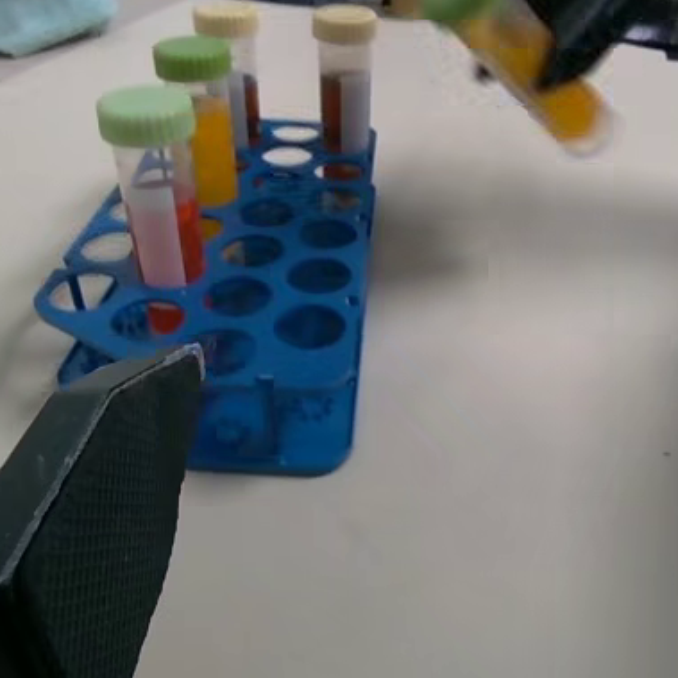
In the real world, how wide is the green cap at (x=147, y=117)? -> About 1.3 in, judging by the image.
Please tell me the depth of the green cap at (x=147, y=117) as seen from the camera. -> Somewhere near 9.6 in.
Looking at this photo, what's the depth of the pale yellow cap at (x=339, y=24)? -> That's 14.1 in.
